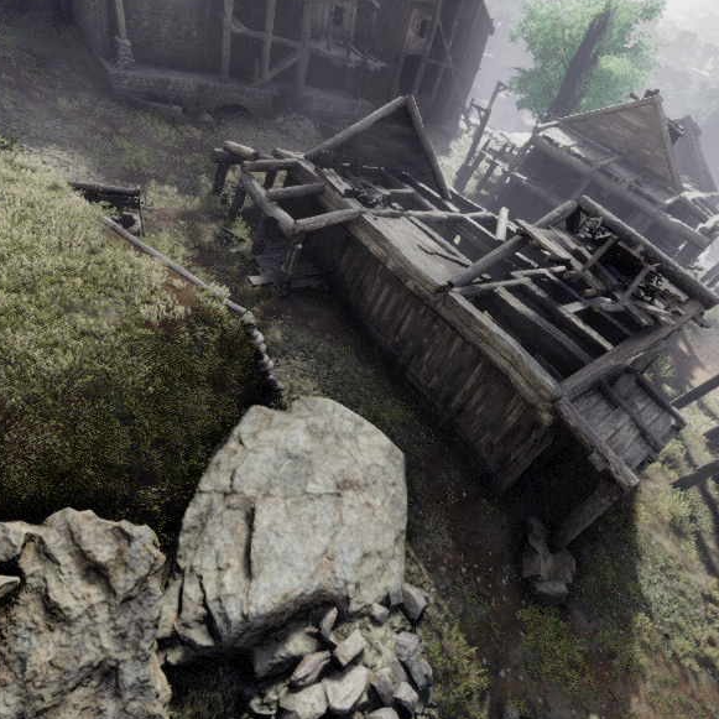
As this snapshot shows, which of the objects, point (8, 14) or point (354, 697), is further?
point (8, 14)

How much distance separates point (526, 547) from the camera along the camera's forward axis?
420 inches

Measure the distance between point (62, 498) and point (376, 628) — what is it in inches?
251

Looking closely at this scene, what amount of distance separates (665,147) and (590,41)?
15.0 meters

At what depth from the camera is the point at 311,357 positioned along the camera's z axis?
13242 mm

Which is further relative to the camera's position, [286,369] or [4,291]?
[286,369]

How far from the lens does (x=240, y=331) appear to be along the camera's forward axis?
949cm

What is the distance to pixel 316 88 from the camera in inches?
1067

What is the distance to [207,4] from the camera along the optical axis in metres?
21.2

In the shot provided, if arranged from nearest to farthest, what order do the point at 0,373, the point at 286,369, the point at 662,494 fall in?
the point at 0,373
the point at 286,369
the point at 662,494

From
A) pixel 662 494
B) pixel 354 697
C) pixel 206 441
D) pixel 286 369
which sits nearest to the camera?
pixel 354 697

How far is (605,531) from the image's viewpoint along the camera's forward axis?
12.2 meters

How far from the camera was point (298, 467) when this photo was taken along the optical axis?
9155 mm

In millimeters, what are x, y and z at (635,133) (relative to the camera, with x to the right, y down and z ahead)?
(16048, -13154, 23105)

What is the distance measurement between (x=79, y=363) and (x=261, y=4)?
25444 millimetres

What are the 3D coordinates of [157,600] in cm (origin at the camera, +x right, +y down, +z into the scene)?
(-304, 364, 594)

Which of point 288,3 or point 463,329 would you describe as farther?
point 288,3

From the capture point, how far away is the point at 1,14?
1979cm

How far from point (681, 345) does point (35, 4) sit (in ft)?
136

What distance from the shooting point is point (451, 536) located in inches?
411

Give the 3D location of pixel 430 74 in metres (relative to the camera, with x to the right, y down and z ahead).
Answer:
(6.04, -24.34, 34.22)

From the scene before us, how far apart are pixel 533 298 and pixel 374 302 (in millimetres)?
5807

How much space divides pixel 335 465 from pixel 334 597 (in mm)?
2659
